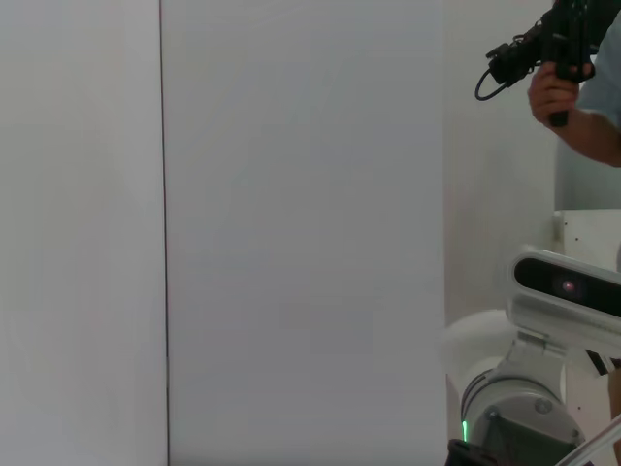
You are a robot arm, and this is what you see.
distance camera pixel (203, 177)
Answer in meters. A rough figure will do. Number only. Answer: 0.85
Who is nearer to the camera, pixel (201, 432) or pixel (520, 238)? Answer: pixel (201, 432)
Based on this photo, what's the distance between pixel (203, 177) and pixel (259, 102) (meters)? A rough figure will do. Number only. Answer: 0.13
